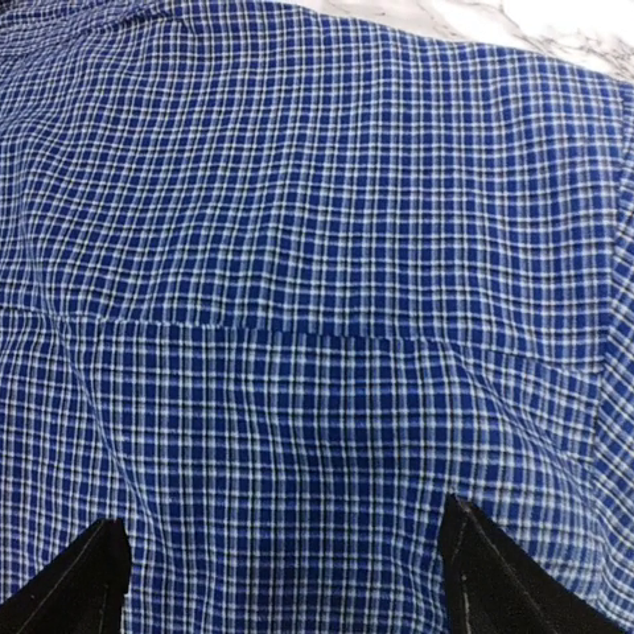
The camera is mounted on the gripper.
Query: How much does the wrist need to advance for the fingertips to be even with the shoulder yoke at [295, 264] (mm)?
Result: 70 mm ahead.
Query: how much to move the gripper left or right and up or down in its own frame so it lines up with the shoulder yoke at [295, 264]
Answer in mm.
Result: You'd move 7 mm right and 40 mm up.
